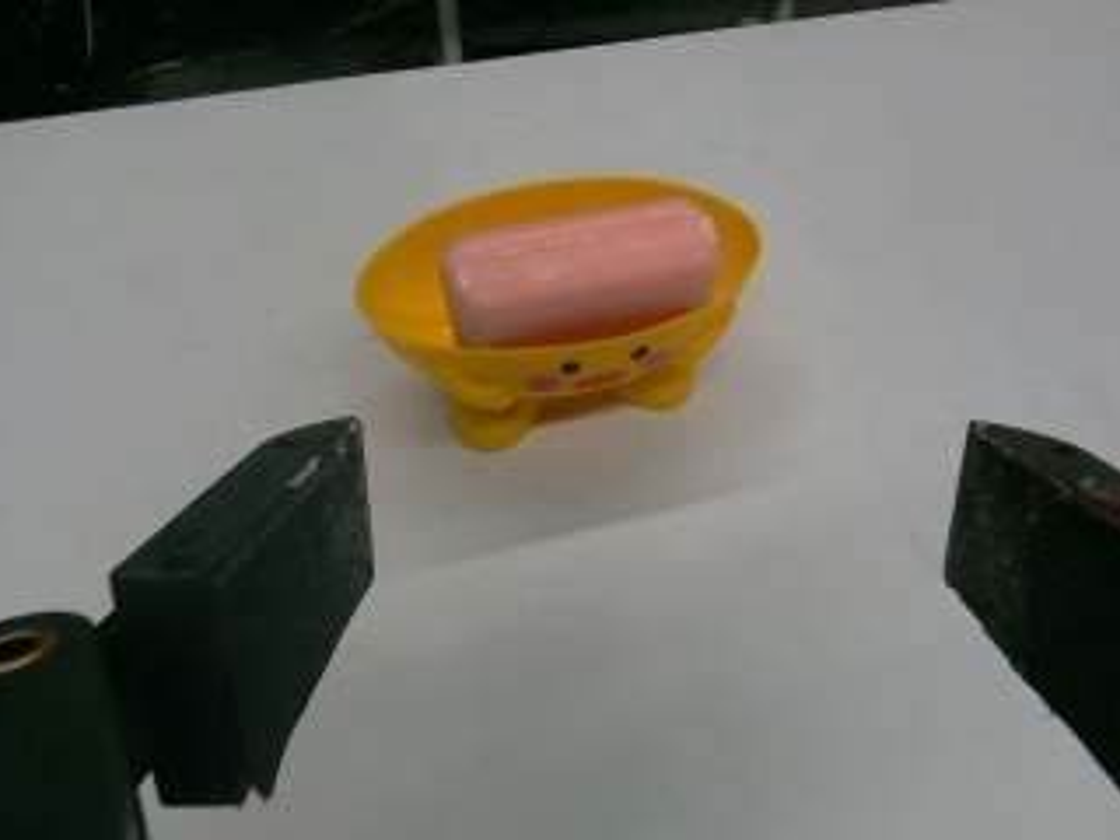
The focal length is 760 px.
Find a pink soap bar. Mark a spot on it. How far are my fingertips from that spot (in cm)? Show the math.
Where the fingertips would meet: at (653, 471), depth ~ 11.4 cm
Pink soap bar: at (582, 267), depth ~ 20.2 cm
Forward = object depth - fingertip depth = 20.2 - 11.4 = 8.8 cm
Right of the fingertips ~ -1.1 cm
Down from the fingertips ~ -4.8 cm
Total distance = sqrt(forward**2 + right**2 + down**2) = sqrt(8.8**2 + (-1.1)**2 + (-4.8)**2) = 10.1 cm
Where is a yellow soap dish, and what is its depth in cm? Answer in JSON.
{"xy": [498, 372], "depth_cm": 21.5}
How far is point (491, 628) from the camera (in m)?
0.22
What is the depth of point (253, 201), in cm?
33.4
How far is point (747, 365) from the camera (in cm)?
28.4
